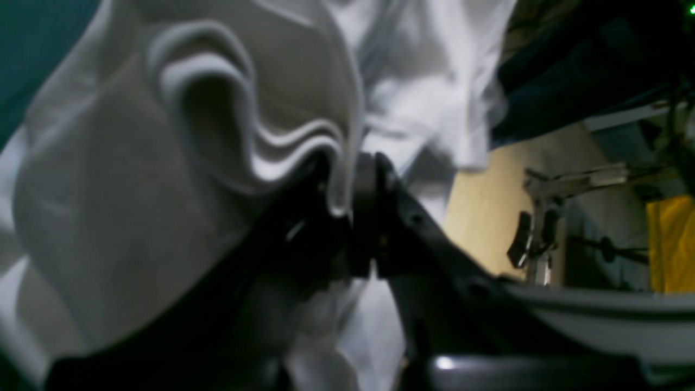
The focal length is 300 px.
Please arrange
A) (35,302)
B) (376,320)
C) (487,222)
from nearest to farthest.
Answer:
(35,302)
(376,320)
(487,222)

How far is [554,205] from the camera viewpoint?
2002mm

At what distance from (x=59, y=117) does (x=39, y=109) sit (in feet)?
0.036

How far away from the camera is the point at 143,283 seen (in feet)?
0.401

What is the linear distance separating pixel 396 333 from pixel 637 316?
0.475 ft

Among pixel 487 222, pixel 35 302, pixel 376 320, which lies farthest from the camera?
pixel 487 222

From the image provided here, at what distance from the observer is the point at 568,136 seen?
2.509 metres

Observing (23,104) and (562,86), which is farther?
(562,86)

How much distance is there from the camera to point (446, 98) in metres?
0.219

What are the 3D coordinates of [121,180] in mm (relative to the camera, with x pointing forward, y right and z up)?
(122, -96, 8)

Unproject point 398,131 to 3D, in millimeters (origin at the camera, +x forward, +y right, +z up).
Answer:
(201, 30, 45)

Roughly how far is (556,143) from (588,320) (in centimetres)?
267.2

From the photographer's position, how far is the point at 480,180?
1711 millimetres

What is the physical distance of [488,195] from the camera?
1.733 meters

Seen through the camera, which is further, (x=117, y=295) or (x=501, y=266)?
(x=501, y=266)

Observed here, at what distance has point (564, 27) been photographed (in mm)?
747

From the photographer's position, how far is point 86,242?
0.114 metres

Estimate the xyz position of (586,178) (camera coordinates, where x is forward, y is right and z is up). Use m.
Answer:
(1.714, 1.363, 0.119)

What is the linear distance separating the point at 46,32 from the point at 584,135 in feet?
11.421

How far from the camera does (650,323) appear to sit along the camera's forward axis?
0.553 feet

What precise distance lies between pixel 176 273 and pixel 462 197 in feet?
5.287
